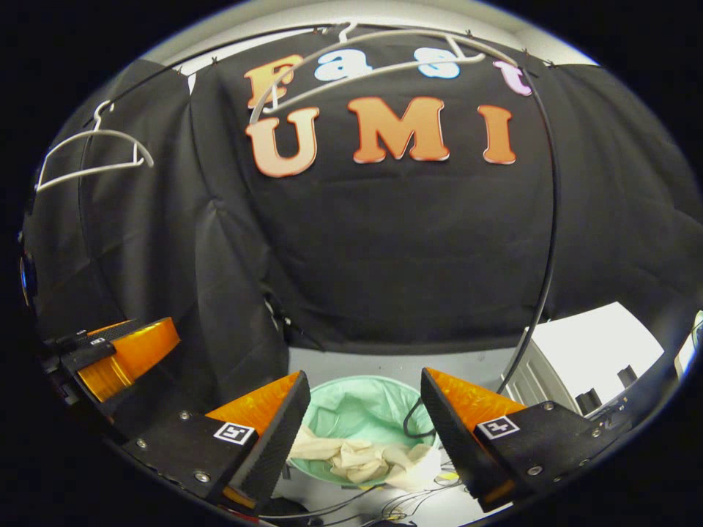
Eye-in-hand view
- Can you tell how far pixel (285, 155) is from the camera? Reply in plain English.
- It's roughly 33.0 in from the lens.
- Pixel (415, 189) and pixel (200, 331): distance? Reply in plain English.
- Best guess: 43.4 in.
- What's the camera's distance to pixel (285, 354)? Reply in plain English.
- Roughly 47.1 in from the viewpoint.
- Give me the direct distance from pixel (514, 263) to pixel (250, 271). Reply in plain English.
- It's about 47.3 in.
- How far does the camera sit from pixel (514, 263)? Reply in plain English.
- 33.4 in from the camera.
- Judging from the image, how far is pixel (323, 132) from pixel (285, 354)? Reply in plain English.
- My estimate is 50.0 in.
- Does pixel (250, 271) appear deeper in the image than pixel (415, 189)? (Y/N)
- Y
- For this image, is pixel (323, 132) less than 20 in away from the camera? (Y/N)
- N
